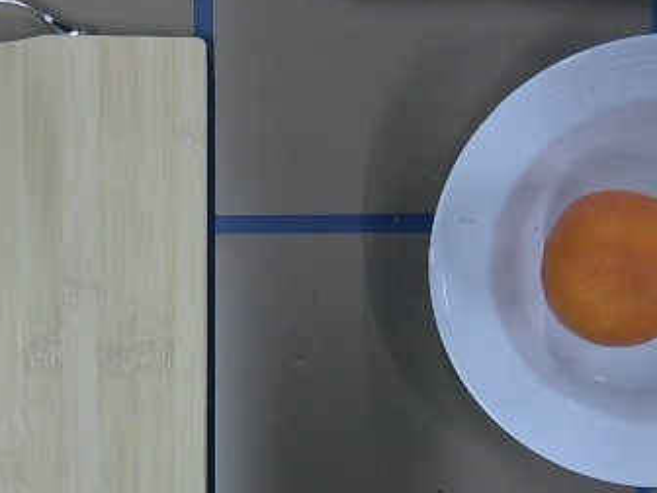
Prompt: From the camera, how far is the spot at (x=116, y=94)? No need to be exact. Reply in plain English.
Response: Close to 45 centimeters.

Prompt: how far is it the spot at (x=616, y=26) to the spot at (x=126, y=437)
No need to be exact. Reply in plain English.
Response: approx 33 centimeters

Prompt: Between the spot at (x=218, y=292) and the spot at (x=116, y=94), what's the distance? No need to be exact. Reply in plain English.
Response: Best guess: 11 centimeters.

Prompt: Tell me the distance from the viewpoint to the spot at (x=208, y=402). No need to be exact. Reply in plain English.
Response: The spot at (x=208, y=402) sits about 48 centimeters away.

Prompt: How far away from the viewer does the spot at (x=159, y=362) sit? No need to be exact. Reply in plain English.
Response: I'd say 46 centimeters.

